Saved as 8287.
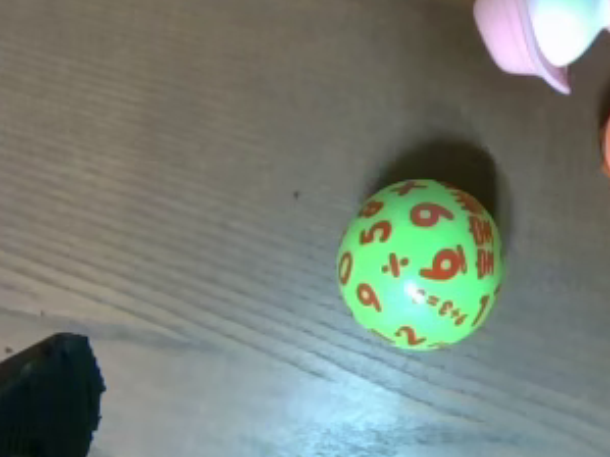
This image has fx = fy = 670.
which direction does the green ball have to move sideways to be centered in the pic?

left

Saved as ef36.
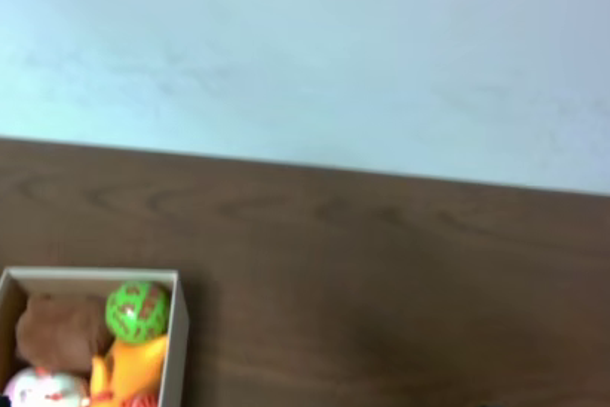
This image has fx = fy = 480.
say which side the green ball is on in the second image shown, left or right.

left

